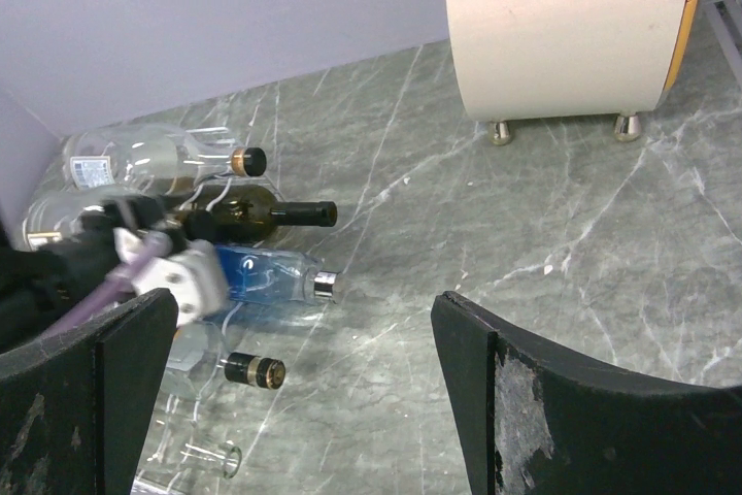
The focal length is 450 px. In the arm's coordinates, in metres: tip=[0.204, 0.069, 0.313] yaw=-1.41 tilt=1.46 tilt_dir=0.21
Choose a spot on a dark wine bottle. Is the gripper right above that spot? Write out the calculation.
Dark wine bottle: at (249, 213)
Where the gripper would land: (444, 447)
Gap right in the image ≈ -0.183 m
Gap up in the image ≈ 0.259 m
Image right, in the arm's axes = (cos(yaw), sin(yaw)) = (cos(-1.41), sin(-1.41)) = (0.160, -0.987)
Image up, in the arm's axes = (-sin(yaw), cos(yaw)) = (0.987, 0.160)
Move = gap right × image right + gap up × image up = -0.183 × (0.160, -0.987) + 0.259 × (0.987, 0.160) = (0.226, 0.222) m
New position = tip + move = (0.204, 0.069) + (0.226, 0.222) = (0.430, 0.291) m
Distance to move = √(0.226² + 0.222²) = 0.317 m
Lined up (within 0.02 m)? 0.317 ≥ 0.02, so no
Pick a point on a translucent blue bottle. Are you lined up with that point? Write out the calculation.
Translucent blue bottle: at (274, 277)
Where the gripper would land: (444, 447)
Gap right in the image ≈ -0.141 m
Gap up in the image ≈ 0.161 m
Image right, in the arm's axes = (cos(yaw), sin(yaw)) = (cos(-1.41), sin(-1.41)) = (0.160, -0.987)
Image up, in the arm's axes = (-sin(yaw), cos(yaw)) = (0.987, 0.160)
Move = gap right × image right + gap up × image up = -0.141 × (0.160, -0.987) + 0.161 × (0.987, 0.160) = (0.136, 0.165) m
New position = tip + move = (0.204, 0.069) + (0.136, 0.165) = (0.340, 0.234) m
Distance to move = √(0.136² + 0.165²) = 0.214 m
Lined up (within 0.02 m)? 0.214 ≥ 0.02, so no
